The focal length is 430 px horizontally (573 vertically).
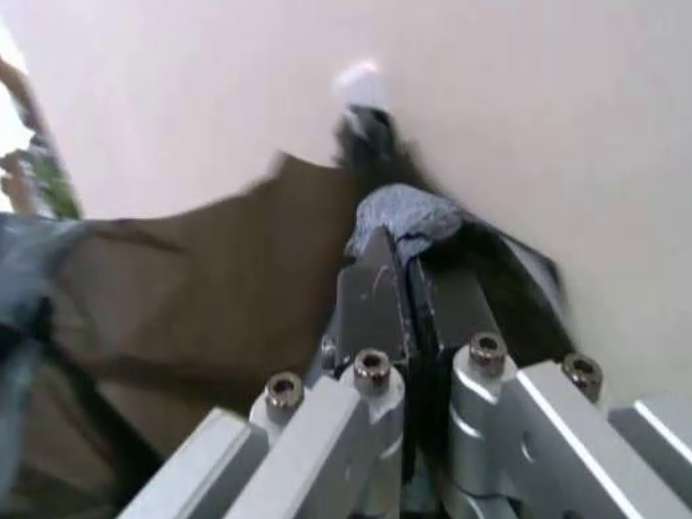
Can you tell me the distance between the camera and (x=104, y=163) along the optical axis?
638 mm

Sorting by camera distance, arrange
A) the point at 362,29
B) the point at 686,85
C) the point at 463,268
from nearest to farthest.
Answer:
the point at 463,268, the point at 686,85, the point at 362,29

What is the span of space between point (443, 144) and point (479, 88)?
0.170ft

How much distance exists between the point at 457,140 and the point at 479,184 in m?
0.04

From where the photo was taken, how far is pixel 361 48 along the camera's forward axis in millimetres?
427

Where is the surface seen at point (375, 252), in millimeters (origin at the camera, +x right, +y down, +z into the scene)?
(9, -2, 126)

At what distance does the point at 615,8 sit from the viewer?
334mm

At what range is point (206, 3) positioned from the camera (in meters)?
0.48

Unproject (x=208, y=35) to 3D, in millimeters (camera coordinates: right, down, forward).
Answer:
(-160, -195, 495)

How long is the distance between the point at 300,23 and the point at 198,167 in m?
0.21

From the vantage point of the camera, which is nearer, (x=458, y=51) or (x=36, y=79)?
(x=458, y=51)

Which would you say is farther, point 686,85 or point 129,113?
point 129,113

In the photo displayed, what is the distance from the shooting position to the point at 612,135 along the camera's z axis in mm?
362

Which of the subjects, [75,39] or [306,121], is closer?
[306,121]

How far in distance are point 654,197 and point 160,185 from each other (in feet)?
1.90

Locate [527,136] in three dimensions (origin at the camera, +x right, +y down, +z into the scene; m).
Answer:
(0.165, -0.084, 0.390)

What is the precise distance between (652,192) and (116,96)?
0.63 meters

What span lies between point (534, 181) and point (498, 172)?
0.03m

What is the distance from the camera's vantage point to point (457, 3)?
379mm

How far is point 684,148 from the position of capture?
13.55 inches

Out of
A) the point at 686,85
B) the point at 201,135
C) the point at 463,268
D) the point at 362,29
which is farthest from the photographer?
the point at 201,135

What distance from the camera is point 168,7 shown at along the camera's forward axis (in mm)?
504

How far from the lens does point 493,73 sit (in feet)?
1.27
